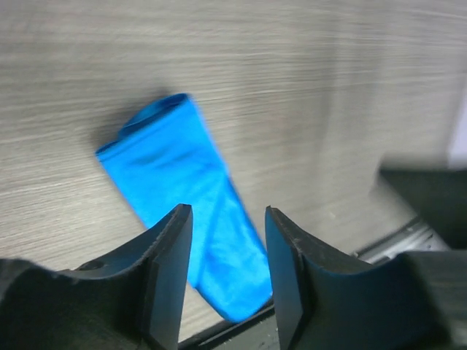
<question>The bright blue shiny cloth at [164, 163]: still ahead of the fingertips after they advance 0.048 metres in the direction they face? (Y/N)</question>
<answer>Y.</answer>
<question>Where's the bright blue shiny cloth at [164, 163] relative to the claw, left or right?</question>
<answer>left</answer>
